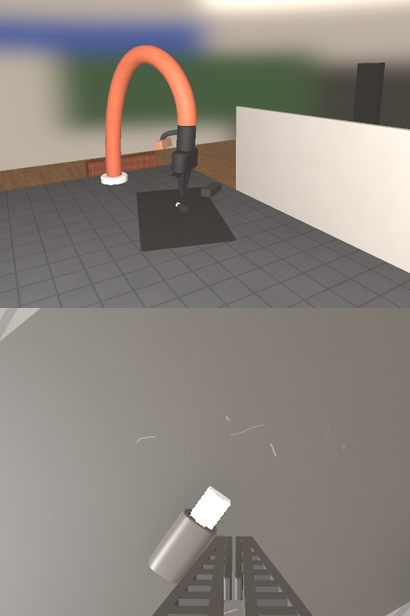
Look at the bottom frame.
Operator: Tell me the distance between the camera and the plug @ [188, 537]. A rough figure will do.
Robot: 15 cm
Operator: Could you work out the distance between point [128, 591] and the plug @ [188, 537]? A rough figure will do.
Robot: 5 cm
Operator: What's the camera's distance to point [179, 577]? A rough figure will do.
Robot: 16 cm
Operator: So how far is point [385, 478] from point [50, 507]? A rough figure will do.
Robot: 16 cm
Operator: Estimate depth: point [49, 367]. A rough figure will do.
Robot: 16 cm
